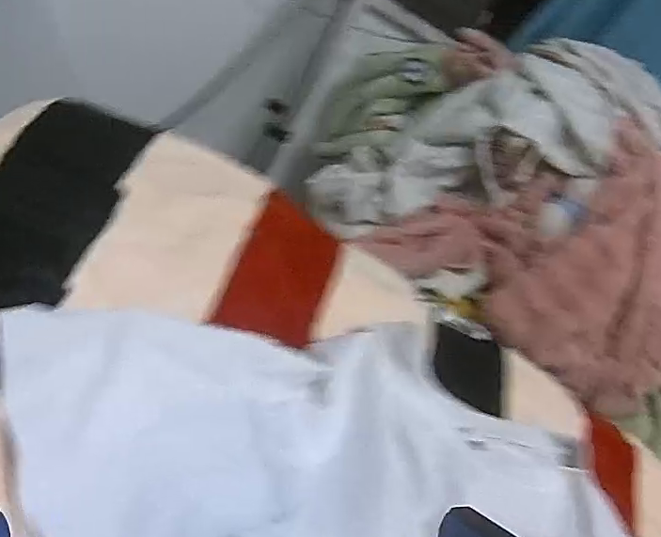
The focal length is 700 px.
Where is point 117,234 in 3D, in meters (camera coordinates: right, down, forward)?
(-0.129, -0.022, 0.412)

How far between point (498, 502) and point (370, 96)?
109.4cm

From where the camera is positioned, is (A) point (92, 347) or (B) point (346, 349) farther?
(B) point (346, 349)

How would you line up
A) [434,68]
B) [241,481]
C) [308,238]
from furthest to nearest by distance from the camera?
[434,68] → [308,238] → [241,481]

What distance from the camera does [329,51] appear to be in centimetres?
130.0

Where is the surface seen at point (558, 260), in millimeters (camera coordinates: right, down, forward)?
(390, -21, 1149)

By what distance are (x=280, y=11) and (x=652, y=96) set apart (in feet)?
2.543

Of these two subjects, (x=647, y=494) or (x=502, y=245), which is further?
(x=502, y=245)

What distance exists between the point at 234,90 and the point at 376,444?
1166 millimetres

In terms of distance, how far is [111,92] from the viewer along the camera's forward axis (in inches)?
62.88

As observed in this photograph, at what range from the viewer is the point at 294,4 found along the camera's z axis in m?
1.343

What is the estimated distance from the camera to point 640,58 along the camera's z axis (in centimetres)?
152.9

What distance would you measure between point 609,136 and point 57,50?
1251mm

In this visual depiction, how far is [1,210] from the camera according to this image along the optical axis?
1.124ft

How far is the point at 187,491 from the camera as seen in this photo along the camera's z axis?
11.63 inches

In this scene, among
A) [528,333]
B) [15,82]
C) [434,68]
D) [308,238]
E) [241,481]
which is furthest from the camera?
[15,82]

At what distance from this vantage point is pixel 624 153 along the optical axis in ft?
3.883

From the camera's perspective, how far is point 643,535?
0.578m

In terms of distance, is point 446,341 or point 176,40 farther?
point 176,40

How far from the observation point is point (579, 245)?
1151mm

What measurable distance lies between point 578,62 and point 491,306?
57.3 cm

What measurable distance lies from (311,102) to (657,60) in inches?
33.84

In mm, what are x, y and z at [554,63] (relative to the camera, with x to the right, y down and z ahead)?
(436, -396, 1259)
